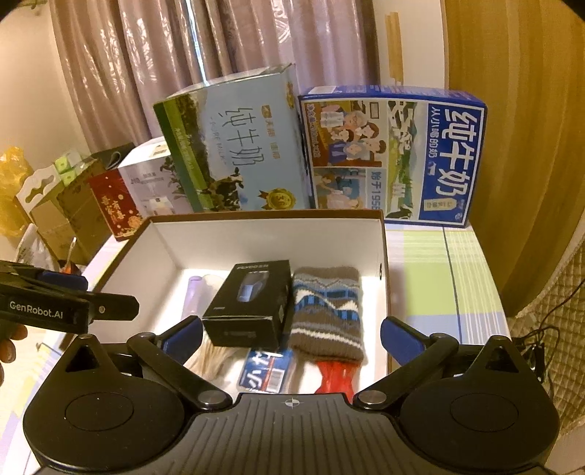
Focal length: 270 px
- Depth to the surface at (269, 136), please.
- 35.6 centimetres
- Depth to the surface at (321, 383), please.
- 26.6 centimetres
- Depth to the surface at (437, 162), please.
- 36.0 centimetres
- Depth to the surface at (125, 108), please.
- 117.0 centimetres
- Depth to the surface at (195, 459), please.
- 3.7 centimetres
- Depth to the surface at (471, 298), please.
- 32.1 centimetres
